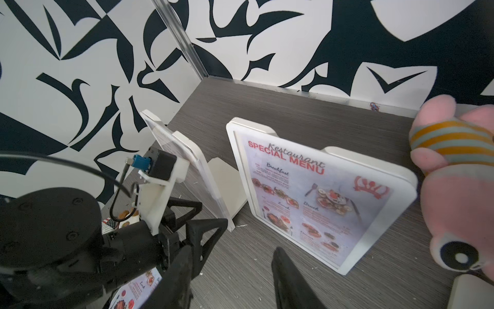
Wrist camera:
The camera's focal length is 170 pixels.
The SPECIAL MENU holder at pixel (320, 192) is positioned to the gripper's right.
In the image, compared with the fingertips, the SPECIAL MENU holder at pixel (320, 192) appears higher.
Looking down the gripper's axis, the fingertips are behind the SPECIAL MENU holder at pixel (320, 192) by 7.2 centimeters.
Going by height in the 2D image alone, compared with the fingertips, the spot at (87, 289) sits lower.
